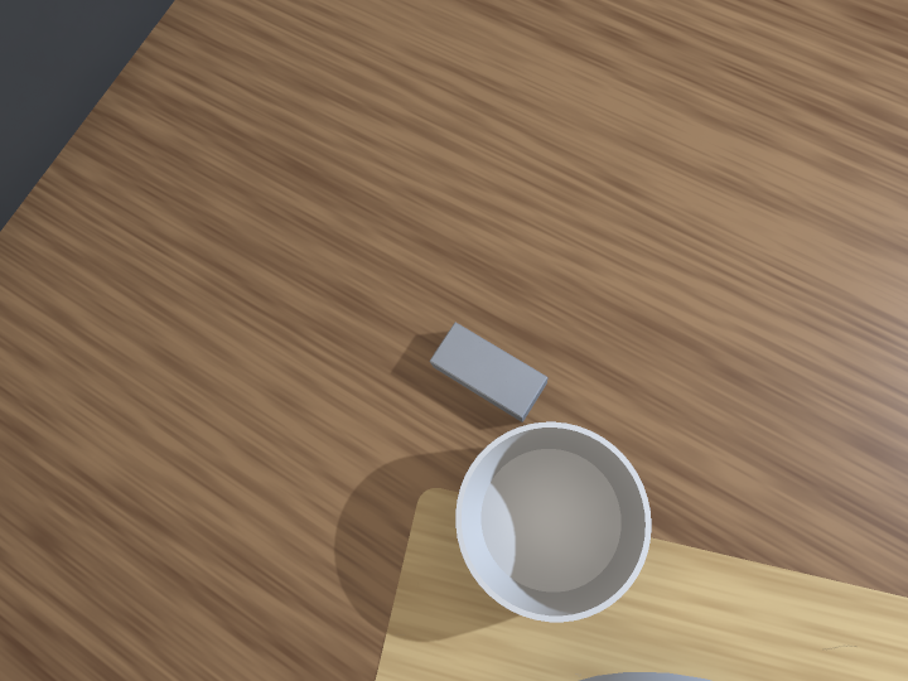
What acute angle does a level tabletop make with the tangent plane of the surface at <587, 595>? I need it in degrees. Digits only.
81
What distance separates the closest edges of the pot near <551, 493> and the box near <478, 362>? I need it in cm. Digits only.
1.2
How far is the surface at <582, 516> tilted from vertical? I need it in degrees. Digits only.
90
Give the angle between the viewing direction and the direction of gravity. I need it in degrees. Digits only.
16
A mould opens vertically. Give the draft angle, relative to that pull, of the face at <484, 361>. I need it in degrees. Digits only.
90
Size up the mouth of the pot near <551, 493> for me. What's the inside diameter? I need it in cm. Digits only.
9.7
